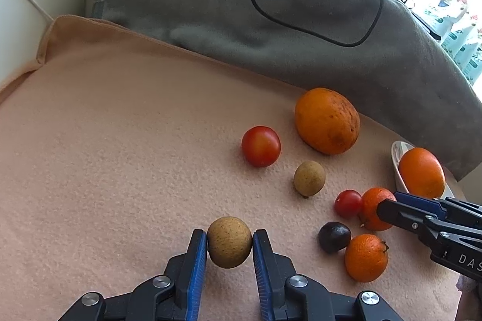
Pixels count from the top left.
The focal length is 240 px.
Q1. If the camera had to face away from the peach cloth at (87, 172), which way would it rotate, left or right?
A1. right

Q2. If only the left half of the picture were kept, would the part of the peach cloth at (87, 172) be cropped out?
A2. no

